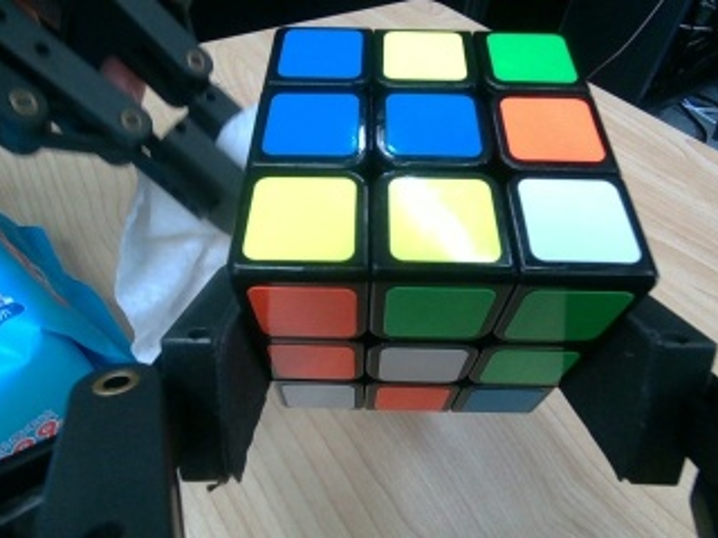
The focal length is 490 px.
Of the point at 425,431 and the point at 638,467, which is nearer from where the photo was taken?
the point at 638,467

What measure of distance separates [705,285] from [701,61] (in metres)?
1.67

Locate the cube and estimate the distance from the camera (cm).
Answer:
(425,214), 5.9 cm

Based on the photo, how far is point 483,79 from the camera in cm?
7.5

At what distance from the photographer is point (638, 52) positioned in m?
1.26

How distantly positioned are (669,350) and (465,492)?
0.470 ft

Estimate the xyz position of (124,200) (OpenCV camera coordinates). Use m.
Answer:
(-0.137, -0.040, 0.285)

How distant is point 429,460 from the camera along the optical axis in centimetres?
19.1

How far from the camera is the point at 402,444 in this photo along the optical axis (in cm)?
19.5

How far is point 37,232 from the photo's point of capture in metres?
0.23

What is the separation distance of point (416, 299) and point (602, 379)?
3.4 centimetres

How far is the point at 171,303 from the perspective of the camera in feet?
0.55

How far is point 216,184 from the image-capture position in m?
0.13

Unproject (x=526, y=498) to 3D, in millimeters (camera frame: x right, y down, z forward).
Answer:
(63, 87, 183)

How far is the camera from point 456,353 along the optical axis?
0.241ft

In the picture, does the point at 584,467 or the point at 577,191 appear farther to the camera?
the point at 584,467

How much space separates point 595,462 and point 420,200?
0.18 metres

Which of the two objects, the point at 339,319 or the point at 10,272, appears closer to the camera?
the point at 339,319
